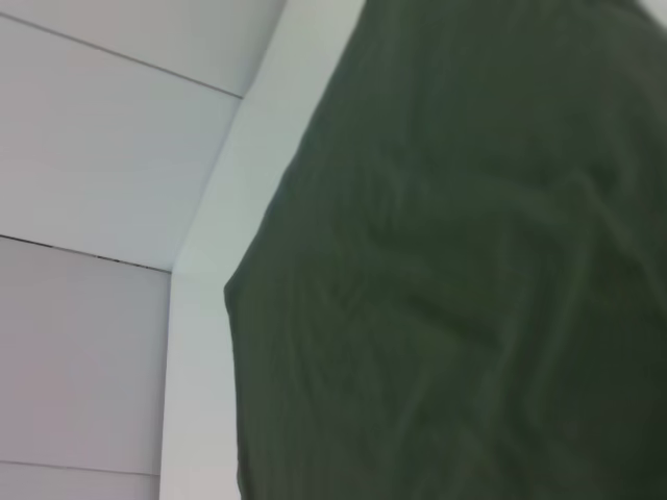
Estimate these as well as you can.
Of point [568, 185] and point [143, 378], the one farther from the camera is point [143, 378].
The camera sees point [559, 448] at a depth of 10 inches.
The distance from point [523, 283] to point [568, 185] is 2 inches.
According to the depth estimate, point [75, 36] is 34 inches from the camera.
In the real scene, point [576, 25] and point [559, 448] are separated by 8 inches, point to point.
